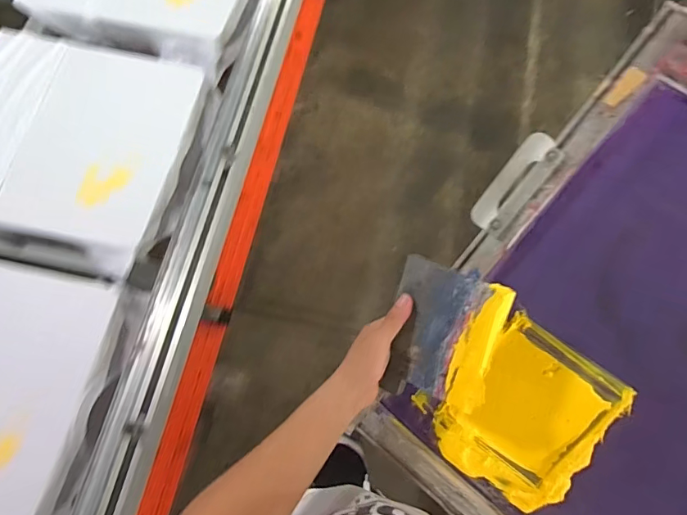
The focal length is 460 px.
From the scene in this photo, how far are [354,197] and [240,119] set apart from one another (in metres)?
0.92

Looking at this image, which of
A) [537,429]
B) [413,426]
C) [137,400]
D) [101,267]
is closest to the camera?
[537,429]

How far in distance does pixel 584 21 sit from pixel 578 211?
77.48 inches

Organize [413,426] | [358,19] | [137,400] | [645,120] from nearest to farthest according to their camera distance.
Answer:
[645,120] → [413,426] → [137,400] → [358,19]

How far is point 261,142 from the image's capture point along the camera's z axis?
4.314ft

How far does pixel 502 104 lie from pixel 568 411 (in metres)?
1.66

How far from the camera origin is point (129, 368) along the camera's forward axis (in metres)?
0.73

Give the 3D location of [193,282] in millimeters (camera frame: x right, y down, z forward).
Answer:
(-247, 41, 761)

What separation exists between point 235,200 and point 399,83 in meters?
1.35

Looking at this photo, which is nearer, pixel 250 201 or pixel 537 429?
pixel 537 429

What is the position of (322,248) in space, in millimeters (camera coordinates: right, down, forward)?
(-78, -32, 1705)

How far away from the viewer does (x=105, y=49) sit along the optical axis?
1.03 m

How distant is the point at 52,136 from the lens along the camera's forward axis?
936mm

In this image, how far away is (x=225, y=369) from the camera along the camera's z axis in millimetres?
1513

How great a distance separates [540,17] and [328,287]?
1600 mm

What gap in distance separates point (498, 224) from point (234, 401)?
120.6cm

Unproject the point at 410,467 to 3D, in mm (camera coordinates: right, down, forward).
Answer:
(91, 285, 608)

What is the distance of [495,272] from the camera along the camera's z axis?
57.4cm

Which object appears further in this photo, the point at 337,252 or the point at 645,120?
the point at 337,252

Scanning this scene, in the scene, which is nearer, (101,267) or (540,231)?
(540,231)

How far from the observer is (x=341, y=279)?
5.502 feet

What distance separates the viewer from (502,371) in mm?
577

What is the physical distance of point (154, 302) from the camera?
75.6 centimetres
